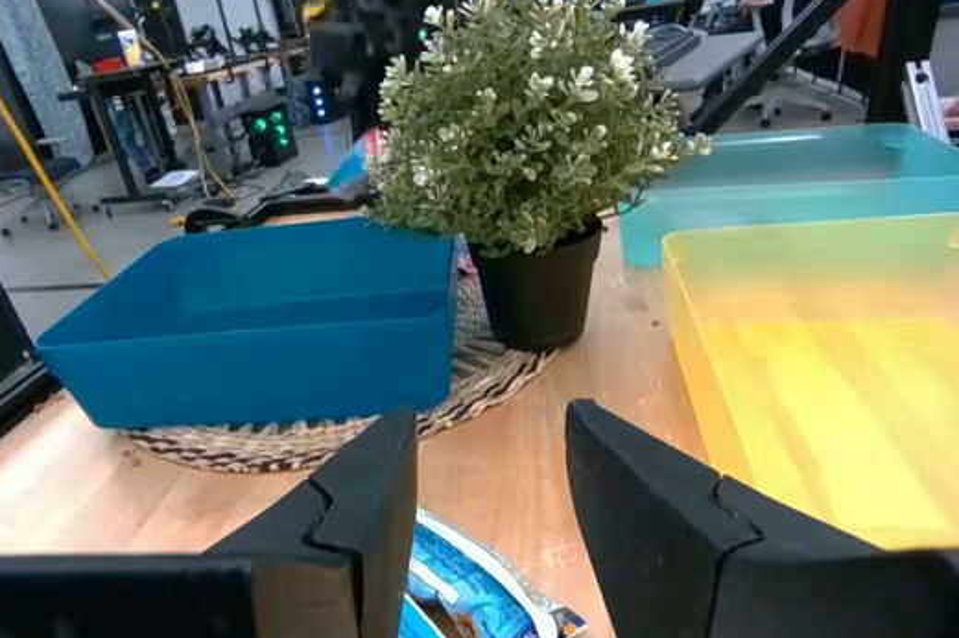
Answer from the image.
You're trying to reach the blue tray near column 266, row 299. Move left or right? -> Left.
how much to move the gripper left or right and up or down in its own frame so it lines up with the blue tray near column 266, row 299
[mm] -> Left 156 mm; down 108 mm.
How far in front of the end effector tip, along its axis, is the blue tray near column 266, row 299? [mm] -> Approx. 396 mm.
